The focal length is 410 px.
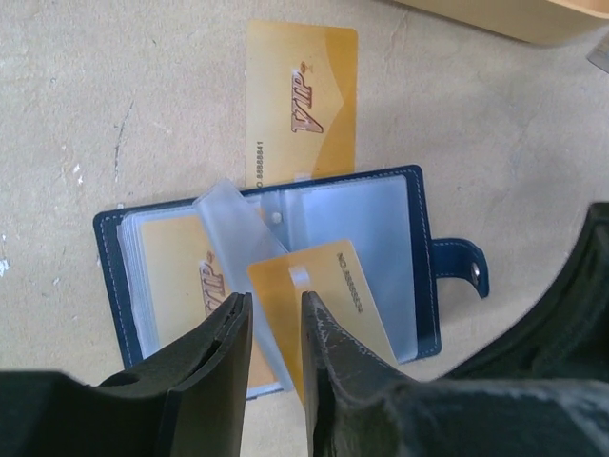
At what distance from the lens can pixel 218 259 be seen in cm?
18.8

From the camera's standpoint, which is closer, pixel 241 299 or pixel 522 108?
pixel 241 299

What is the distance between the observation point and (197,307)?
0.195m

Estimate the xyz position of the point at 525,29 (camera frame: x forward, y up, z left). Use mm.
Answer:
(203, 98, -109)

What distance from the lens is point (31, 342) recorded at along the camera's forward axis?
18.1 centimetres

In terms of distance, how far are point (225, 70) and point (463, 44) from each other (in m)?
0.123

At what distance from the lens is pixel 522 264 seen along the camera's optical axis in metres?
0.233

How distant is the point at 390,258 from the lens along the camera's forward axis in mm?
207

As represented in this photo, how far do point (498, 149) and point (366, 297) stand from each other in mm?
125

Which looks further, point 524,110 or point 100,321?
point 524,110

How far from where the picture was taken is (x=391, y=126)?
0.208 m

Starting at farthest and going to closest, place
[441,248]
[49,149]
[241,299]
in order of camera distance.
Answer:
[441,248]
[49,149]
[241,299]

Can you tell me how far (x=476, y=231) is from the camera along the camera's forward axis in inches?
8.83

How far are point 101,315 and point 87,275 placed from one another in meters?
0.020

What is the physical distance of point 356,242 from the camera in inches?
7.92

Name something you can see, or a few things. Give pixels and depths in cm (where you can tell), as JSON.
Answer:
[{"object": "raised clear sleeve", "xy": [234, 214]}, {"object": "card holder", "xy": [422, 256], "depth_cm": 21.6}]

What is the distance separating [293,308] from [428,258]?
3.61 inches

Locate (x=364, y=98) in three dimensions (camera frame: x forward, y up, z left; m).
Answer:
(0.204, 0.064, -0.030)
